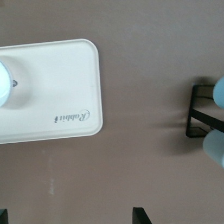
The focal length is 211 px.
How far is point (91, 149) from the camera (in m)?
0.544
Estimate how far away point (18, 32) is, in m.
0.448
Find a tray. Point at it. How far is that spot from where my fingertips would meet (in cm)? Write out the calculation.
Where the fingertips would meet: pixel (71, 212), depth ≈ 16.4 cm
Tray: pixel (56, 81), depth ≈ 48.4 cm
Ahead = object depth - fingertip depth = 48.4 - 16.4 = 32.0 cm
Right of the fingertips ≈ -5.4 cm
Down from the fingertips ≈ -17.9 cm
Straight-line distance = √(ahead² + right² + down²) = √(32.0² + (-5.4)² + (-17.9)²) = 37.1 cm
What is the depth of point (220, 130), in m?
0.400
